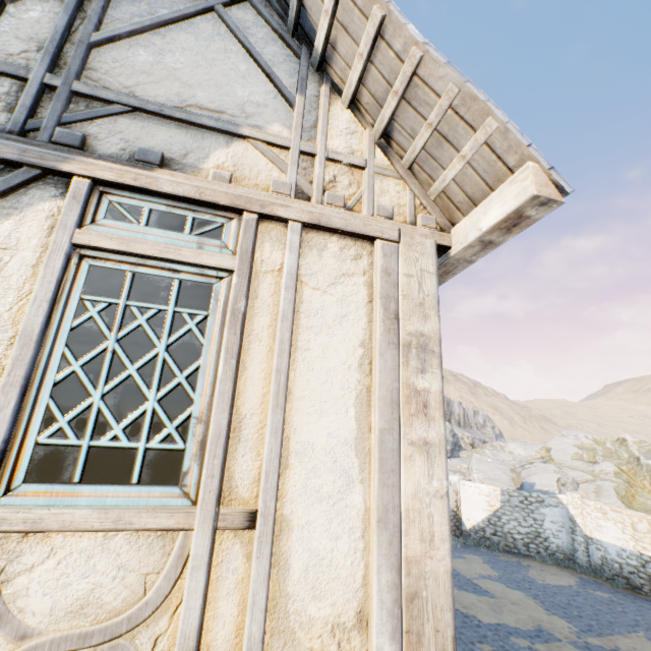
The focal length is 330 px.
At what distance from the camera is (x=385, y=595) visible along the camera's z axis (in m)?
1.77

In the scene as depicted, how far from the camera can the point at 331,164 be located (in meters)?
2.70

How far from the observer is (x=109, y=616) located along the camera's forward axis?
1.49 meters

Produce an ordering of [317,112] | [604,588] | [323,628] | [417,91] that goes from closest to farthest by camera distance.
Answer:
[323,628] → [417,91] → [317,112] → [604,588]

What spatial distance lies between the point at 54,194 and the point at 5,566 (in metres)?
1.92

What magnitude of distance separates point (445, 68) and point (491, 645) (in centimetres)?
1333

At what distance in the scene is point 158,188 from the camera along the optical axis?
6.78ft

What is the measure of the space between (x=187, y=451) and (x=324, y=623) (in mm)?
1147

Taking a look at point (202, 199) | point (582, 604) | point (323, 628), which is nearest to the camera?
point (323, 628)

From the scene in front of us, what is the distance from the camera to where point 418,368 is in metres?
2.26

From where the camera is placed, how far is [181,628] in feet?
4.96

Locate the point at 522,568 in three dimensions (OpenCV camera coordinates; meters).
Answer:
(8.96, 11.04, 14.81)

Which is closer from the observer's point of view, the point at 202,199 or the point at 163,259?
the point at 163,259

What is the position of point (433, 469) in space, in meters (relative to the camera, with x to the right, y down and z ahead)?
(0.69, 0.92, 2.08)

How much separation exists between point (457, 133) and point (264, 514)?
281cm

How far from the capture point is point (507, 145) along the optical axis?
2182 mm

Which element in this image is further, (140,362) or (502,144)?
(502,144)

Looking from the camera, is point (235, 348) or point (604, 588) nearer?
point (235, 348)

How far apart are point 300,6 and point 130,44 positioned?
4.68ft

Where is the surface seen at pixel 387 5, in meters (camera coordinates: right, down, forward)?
(0.42, -2.20, 2.24)

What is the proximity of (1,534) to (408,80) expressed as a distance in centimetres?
355

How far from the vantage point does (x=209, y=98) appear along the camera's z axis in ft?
8.39

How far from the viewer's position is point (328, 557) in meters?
1.79
